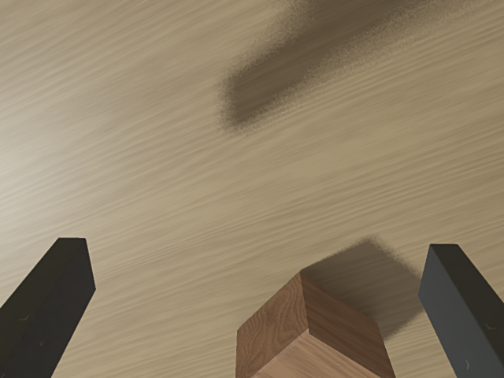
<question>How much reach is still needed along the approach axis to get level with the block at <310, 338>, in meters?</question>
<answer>0.021</answer>
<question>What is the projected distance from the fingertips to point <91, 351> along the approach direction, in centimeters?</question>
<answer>5.4</answer>
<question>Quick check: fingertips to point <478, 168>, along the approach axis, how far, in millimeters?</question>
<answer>57</answer>
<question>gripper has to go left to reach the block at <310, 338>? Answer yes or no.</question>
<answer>No.</answer>
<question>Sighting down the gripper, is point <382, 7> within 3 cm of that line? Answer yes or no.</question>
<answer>No.</answer>
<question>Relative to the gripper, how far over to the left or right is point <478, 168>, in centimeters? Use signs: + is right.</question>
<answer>8.6</answer>
